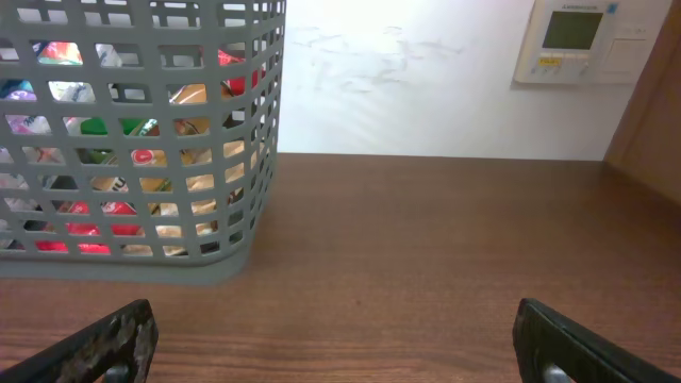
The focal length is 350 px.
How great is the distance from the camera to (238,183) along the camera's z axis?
0.290 metres

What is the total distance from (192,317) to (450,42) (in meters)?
0.520

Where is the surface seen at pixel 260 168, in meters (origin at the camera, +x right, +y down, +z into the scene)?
(-0.076, -0.022, 0.342)

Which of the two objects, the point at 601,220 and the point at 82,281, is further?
the point at 601,220

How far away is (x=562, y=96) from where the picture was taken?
0.587m

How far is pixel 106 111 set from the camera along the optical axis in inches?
8.77

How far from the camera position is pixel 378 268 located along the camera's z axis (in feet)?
1.191

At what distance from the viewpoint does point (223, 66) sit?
222mm

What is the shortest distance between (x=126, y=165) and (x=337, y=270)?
0.214 m

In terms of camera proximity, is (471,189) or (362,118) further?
(362,118)

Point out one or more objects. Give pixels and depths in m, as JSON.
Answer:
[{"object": "wall control panel", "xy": [580, 42], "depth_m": 0.540}]

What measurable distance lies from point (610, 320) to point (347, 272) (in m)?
0.247

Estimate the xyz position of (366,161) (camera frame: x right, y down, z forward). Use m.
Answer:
(0.051, -0.051, 0.600)

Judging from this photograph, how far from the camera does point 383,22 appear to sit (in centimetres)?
52.5

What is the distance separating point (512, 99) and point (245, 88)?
50.3cm

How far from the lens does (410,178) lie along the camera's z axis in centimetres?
55.3

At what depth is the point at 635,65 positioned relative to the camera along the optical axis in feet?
1.848

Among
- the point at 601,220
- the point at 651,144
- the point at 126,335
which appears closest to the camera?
the point at 126,335
